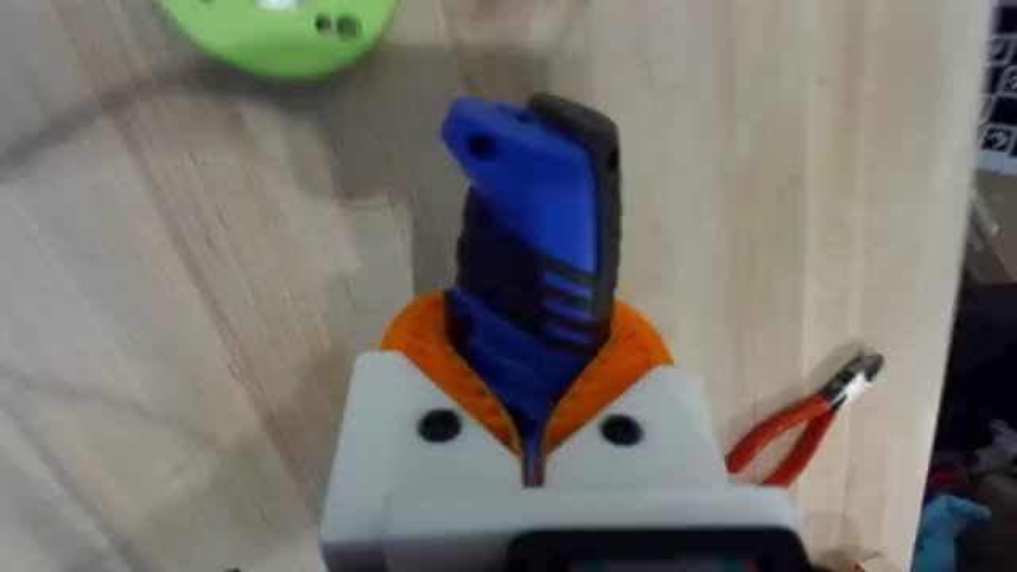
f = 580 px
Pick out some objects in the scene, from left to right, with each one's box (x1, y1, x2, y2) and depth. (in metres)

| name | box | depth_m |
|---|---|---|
| green plastic object | [156, 0, 397, 79] | 0.212 |
| red handled pliers | [726, 353, 884, 488] | 0.398 |

